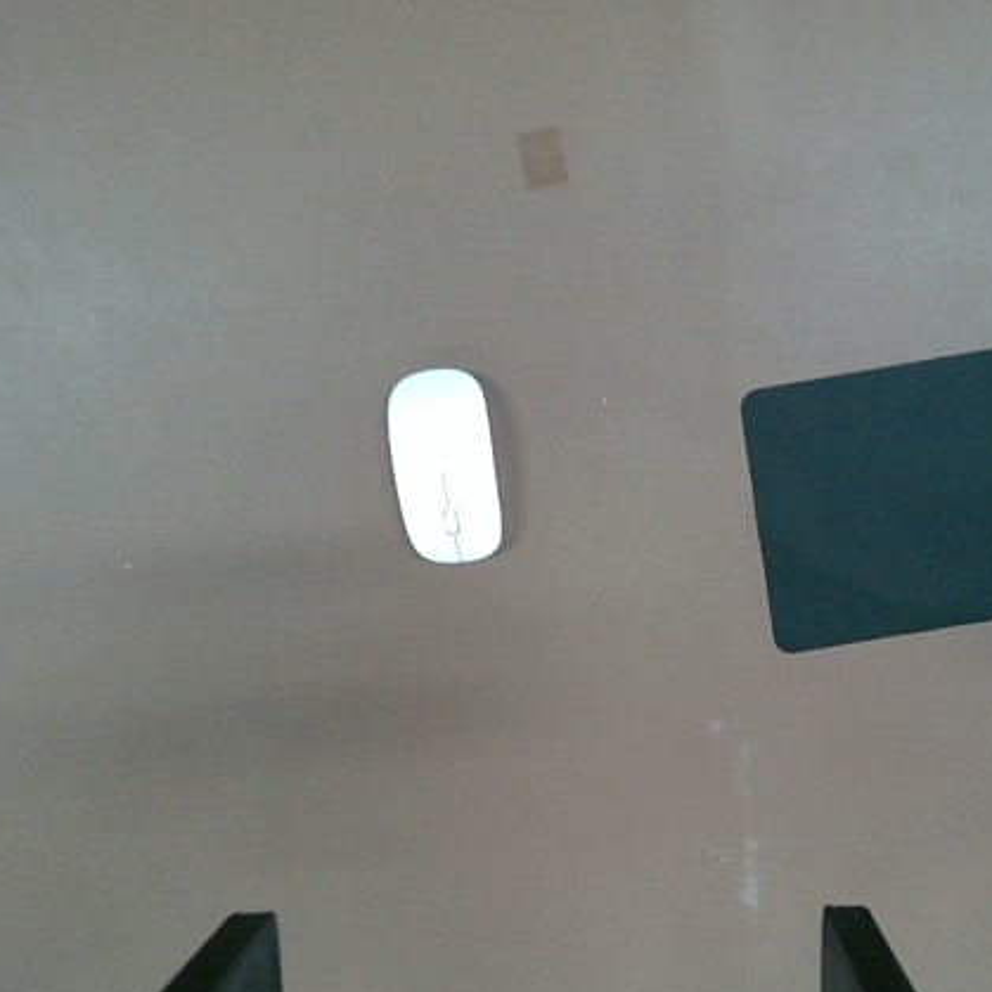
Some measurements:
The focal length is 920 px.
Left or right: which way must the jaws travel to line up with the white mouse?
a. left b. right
a. left
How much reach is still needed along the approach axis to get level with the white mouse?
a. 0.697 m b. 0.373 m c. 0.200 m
b. 0.373 m
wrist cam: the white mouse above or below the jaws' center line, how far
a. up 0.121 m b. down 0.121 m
a. up 0.121 m
